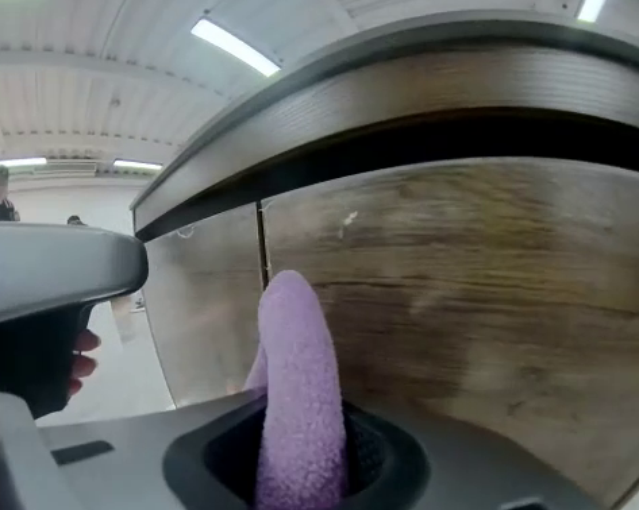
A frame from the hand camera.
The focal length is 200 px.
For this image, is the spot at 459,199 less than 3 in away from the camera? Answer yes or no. No.
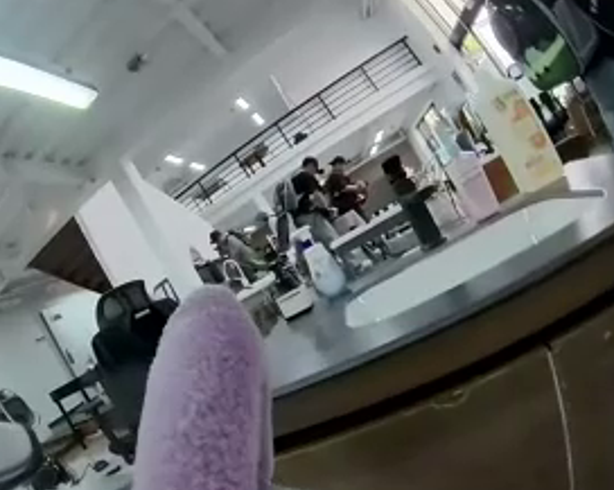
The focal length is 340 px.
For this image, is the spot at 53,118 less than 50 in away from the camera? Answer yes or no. No.
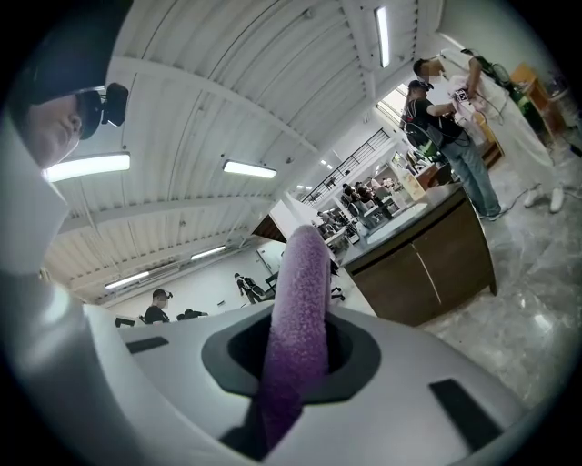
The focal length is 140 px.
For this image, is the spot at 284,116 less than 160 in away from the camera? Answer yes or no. Yes.
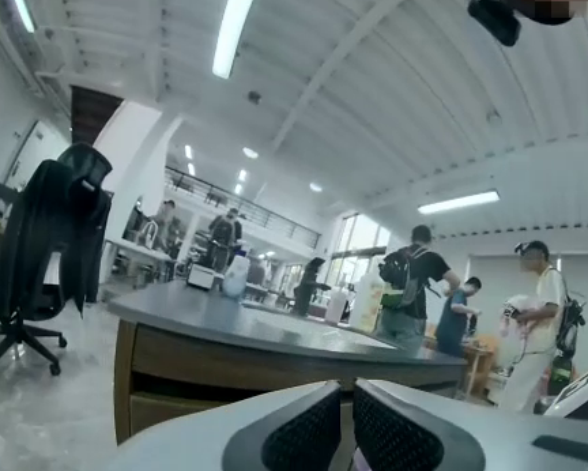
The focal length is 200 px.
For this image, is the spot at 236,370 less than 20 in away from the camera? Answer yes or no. Yes.
